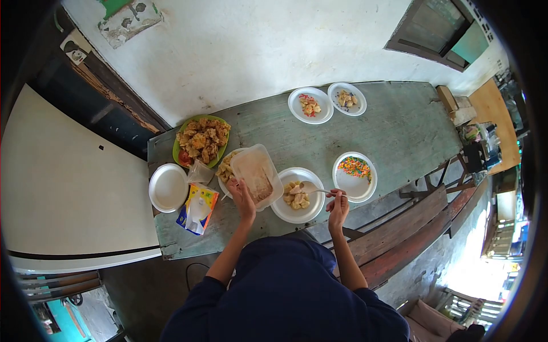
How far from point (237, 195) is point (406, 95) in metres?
1.18

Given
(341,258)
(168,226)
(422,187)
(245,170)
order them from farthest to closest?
(422,187) → (168,226) → (245,170) → (341,258)

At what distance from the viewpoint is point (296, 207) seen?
2.088 feet

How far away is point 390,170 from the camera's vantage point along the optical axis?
2.252 feet

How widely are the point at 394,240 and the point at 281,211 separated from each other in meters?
0.79

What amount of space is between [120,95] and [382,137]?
113.8 centimetres

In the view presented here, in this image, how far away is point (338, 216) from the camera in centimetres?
42.5

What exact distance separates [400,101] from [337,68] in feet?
1.62

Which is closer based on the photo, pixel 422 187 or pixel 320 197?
pixel 320 197

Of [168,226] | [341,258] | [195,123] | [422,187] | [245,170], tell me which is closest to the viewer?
[341,258]

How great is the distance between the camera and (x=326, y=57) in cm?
56.8

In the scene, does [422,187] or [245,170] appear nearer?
[245,170]

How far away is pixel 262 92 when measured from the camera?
0.72 meters

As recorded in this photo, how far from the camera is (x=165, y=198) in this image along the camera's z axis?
640 mm

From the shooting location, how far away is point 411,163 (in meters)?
0.68

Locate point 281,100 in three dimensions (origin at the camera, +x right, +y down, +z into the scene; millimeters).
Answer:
(66, -355, 772)

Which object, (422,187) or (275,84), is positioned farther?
(422,187)

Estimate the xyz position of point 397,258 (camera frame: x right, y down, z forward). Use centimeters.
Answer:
(80.6, 50.8, 77.2)

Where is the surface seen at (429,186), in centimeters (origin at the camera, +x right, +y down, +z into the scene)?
(173.3, 11.2, 126.3)

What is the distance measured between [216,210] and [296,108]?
1.804ft

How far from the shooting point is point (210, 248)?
0.62 meters

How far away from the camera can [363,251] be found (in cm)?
81.4

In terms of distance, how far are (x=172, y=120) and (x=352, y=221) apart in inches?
60.08
